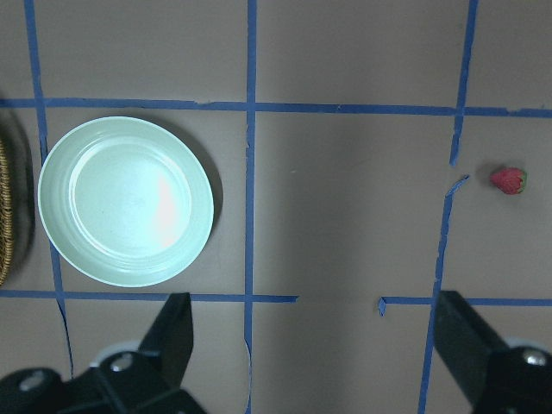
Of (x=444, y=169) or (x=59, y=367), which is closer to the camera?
(x=444, y=169)

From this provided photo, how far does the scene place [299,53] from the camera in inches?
17.20

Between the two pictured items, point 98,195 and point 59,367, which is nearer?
point 98,195

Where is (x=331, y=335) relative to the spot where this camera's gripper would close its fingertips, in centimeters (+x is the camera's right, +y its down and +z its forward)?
(5.1, 12.9, 36.1)

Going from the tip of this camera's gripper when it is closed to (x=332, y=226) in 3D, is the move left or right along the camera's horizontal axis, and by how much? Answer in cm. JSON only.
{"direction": "right", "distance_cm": 4.8}

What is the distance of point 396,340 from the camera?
0.52 metres

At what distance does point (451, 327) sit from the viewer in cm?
13.1

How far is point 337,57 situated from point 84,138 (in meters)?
0.29

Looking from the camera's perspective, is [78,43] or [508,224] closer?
[78,43]

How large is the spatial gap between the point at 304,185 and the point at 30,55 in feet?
1.09

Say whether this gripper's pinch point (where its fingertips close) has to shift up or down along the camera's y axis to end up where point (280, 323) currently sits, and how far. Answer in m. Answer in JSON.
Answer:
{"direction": "down", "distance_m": 0.112}

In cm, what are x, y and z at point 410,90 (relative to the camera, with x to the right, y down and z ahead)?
(14.2, -12.8, 44.7)

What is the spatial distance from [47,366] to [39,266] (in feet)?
0.46

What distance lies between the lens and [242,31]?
431 mm

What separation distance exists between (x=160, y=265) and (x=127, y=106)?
0.610 ft

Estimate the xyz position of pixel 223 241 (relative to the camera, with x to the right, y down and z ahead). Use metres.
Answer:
(-0.071, 0.044, 0.487)

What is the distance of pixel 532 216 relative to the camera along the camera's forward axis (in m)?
0.49

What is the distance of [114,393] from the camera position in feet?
0.29

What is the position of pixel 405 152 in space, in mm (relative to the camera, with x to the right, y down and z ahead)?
(141, -61, 464)

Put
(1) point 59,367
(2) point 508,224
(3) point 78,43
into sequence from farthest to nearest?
1. (1) point 59,367
2. (2) point 508,224
3. (3) point 78,43

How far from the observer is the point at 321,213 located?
48.0 centimetres

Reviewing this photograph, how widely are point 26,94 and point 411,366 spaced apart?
571 mm

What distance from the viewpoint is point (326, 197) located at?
18.73 inches

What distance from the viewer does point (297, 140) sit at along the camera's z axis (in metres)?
0.46

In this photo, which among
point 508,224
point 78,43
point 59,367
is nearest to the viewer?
point 78,43

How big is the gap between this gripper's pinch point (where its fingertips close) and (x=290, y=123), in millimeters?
323

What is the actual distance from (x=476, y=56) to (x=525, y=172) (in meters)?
0.14
